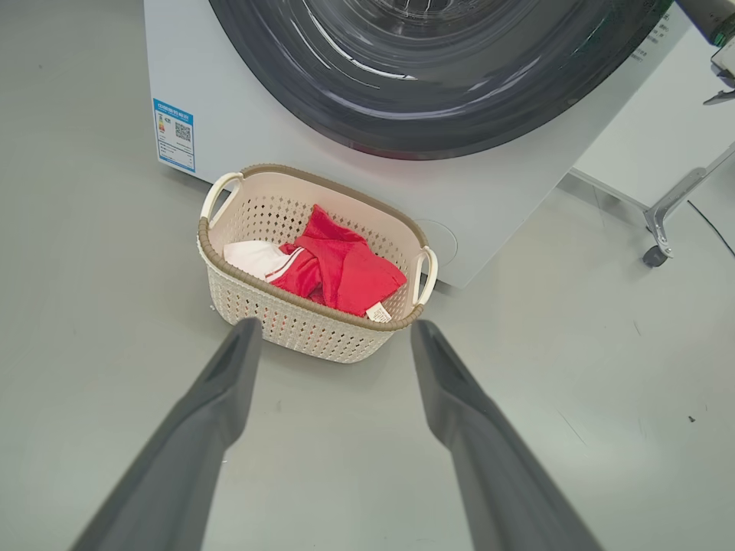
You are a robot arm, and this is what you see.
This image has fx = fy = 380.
Question: What distance is the spot at pixel <404, 474> from the camera at? Report lengths in inches.
Answer: 17.9 inches

Question: What distance is the spot at pixel <270, 504> from the camera at? Report lengths in inches.
Answer: 14.9 inches

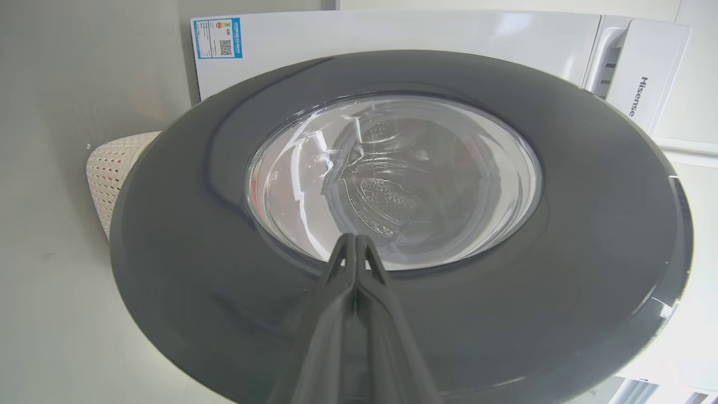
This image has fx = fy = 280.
Question: What distance is the spot at pixel <509, 26> from the camera at? Report lengths in inches.
Answer: 13.3 inches

Question: What distance is the spot at pixel <69, 99> from the camera at? Report lengths in inches.
Answer: 13.4 inches

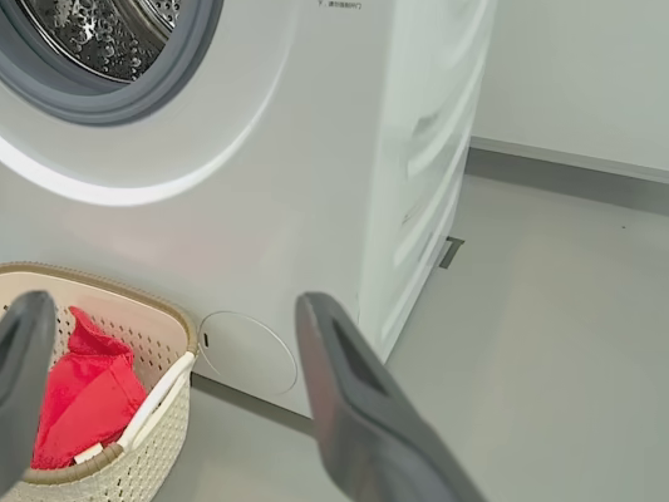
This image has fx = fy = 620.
Question: What distance is the spot at pixel <653, 28> from the camera at? Report lengths in inches.
Answer: 35.8 inches

Question: What distance is the spot at pixel <59, 68> from the camera at? Report lengths in inches.
Answer: 21.6 inches

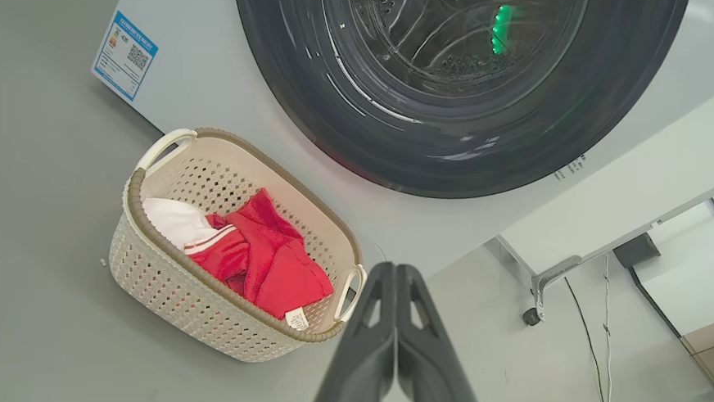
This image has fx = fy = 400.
Question: What distance is the spot at pixel <486, 102> from the camera at? Report lengths in inches.
Answer: 18.1 inches

Question: What distance is the spot at pixel <595, 207> from the camera at? Report lengths in inches.
Answer: 39.1 inches

